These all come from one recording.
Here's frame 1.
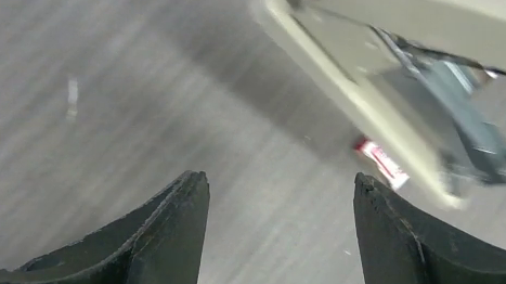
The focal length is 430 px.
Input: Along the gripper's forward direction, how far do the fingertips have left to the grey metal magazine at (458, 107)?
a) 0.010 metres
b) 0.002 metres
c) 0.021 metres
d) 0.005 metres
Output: c
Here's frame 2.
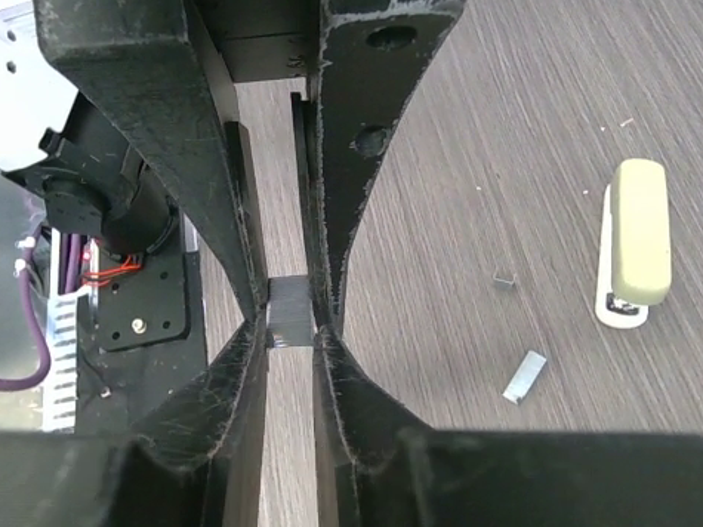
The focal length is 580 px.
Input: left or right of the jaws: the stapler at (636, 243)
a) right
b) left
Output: a
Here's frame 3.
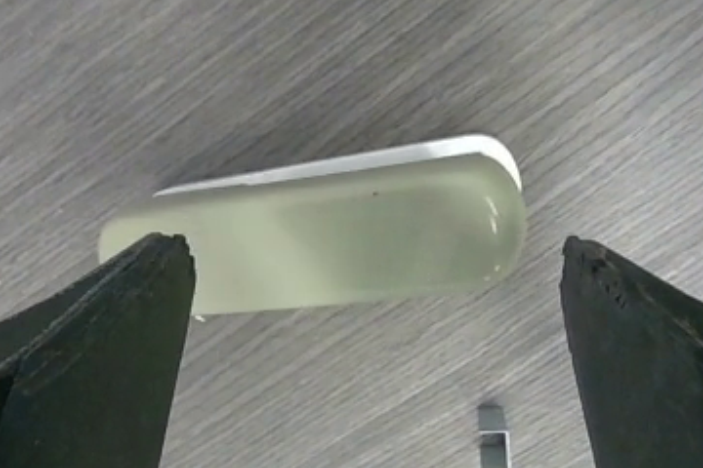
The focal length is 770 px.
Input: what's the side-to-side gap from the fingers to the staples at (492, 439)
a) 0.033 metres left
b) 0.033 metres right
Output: b
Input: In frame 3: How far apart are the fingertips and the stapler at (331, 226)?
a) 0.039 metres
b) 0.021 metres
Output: b
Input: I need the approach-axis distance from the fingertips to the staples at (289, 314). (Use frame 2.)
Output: 0.007 metres
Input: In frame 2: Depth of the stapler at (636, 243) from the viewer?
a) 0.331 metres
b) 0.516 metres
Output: a
